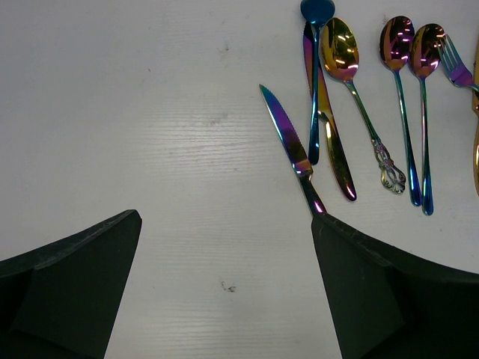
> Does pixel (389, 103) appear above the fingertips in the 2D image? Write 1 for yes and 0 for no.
1
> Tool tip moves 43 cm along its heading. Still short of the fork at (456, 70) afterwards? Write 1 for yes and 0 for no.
0
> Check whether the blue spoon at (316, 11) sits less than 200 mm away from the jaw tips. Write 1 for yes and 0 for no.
0
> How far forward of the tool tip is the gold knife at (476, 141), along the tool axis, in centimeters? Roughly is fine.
16 cm
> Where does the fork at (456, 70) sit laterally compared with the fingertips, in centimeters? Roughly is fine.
right: 25 cm
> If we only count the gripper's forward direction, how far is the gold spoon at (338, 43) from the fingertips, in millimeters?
233 mm
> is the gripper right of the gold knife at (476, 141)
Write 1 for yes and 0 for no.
0
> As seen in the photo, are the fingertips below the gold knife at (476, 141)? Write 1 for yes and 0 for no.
1
